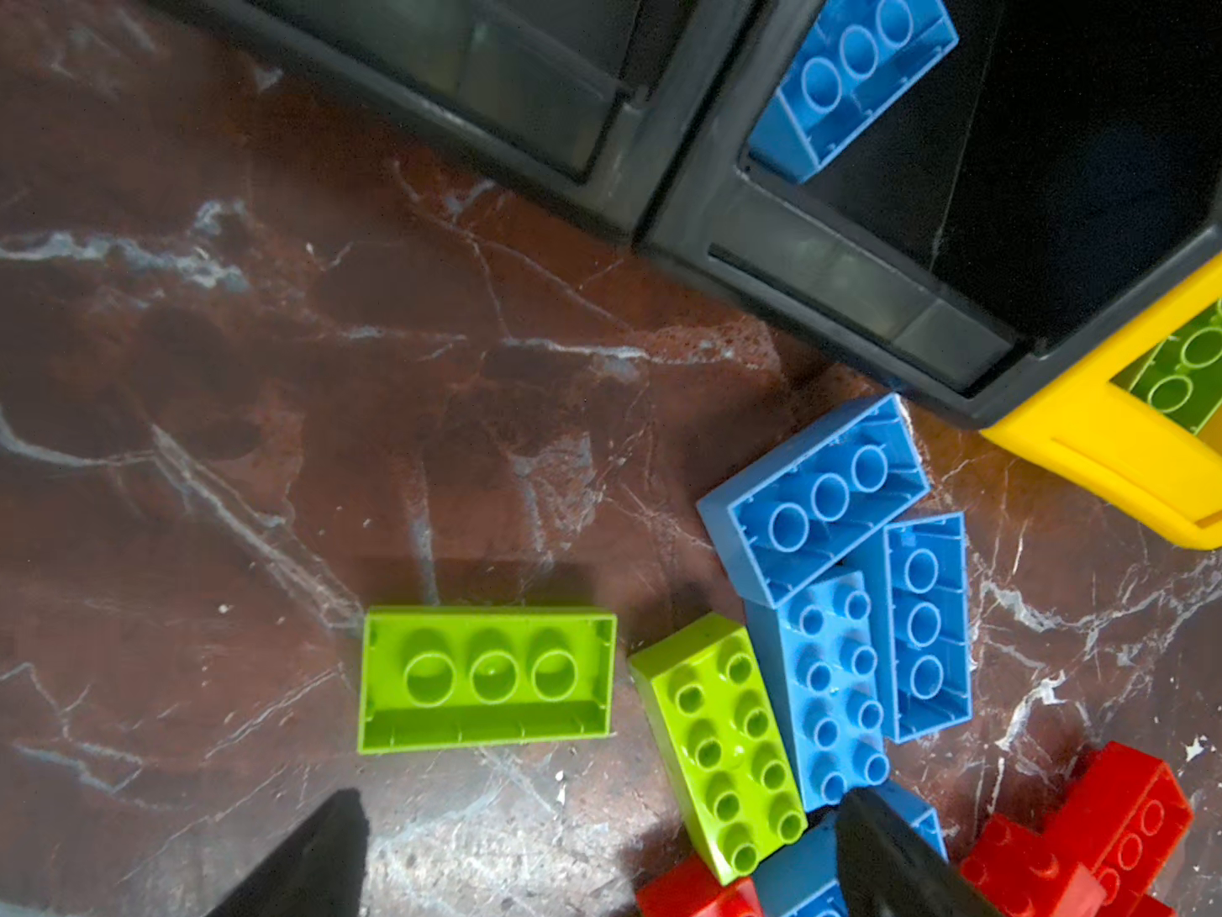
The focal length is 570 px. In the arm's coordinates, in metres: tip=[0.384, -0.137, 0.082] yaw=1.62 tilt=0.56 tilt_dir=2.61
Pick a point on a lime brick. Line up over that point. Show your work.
Lime brick: pixel (488, 678)
Going straight down, the gripper lands at: (527, 698)
Offset right in the picture ≈ -0.011 m
Offset up in the picture ≈ 0.007 m
Picture right, in the arm's axes = (cos(yaw), sin(yaw)) = (cos(1.62), sin(1.62)) = (-0.049, 0.999)
Picture up, in the arm's axes = (-sin(yaw), cos(yaw)) = (-0.999, -0.049)
Move = offset right × picture right + offset up × picture up = -0.011 × (-0.049, 0.999) + 0.007 × (-0.999, -0.049) = (-0.006, -0.011) m
New position = tip + move = (0.384, -0.137) + (-0.006, -0.011) = (0.378, -0.148) m
Distance to move = √((-0.006)² + (-0.011)²) = 0.013 m
Lined up before the move (within 0.02 m)? 0.013 < 0.02, so yes
